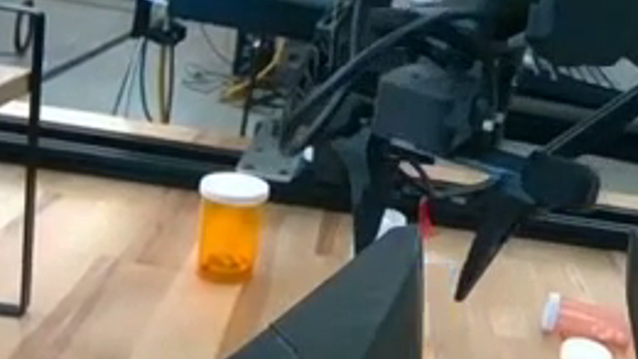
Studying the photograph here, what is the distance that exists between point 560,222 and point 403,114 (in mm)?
338

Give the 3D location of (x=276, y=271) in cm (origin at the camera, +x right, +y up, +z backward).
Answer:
(-2.8, -6.5, -58.6)

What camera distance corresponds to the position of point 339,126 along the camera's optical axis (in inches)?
19.56

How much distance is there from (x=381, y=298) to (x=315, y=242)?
1.848ft

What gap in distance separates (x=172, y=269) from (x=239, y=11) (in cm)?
52.3

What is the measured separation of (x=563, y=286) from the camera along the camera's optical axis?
0.61m

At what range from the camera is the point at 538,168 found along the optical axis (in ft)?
1.43

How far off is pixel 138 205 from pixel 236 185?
5.45 inches

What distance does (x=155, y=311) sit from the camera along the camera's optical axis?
0.52 metres

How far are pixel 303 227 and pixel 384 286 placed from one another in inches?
22.98

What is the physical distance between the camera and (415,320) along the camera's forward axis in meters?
0.09

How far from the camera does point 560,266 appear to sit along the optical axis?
65.0 cm

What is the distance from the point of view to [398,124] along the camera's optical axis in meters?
0.42

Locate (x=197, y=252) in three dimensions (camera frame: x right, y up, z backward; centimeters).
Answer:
(-8.1, -4.9, -57.9)

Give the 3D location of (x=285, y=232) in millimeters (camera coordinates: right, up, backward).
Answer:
(-23, -41, -654)

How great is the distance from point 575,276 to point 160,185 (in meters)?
0.36

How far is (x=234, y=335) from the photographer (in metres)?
0.50

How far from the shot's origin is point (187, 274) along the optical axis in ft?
1.86
